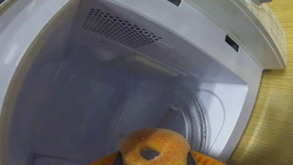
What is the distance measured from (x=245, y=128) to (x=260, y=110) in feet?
0.10

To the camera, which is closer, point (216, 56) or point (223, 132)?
point (216, 56)

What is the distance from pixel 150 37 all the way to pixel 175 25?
0.082ft

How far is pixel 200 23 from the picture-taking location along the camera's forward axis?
11.6 centimetres

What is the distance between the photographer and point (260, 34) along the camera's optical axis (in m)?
0.11

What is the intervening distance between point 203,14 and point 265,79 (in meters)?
0.13

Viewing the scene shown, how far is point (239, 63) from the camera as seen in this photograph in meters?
0.14

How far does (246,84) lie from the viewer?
14.8cm

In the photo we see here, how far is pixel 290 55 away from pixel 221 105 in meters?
0.13

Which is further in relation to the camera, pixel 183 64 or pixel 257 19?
pixel 183 64

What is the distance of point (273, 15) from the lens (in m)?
0.13

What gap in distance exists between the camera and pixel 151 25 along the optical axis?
0.355 feet

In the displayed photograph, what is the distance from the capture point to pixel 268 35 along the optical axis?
0.11 meters

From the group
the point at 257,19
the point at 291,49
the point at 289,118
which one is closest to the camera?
the point at 257,19

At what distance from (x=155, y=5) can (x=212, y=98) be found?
0.421 ft

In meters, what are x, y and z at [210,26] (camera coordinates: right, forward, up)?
(0.050, 0.121, 0.053)

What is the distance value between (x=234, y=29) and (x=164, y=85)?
0.449 feet

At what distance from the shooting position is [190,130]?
0.596 ft

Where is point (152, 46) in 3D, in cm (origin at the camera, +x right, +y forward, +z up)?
(0.5, 14.2, 3.6)

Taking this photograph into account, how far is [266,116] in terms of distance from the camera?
153 millimetres

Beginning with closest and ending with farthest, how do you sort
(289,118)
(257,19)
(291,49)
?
(257,19), (289,118), (291,49)

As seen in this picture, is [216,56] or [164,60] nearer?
[216,56]

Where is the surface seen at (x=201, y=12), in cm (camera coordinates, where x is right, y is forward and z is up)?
(4.1, 11.6, 6.5)
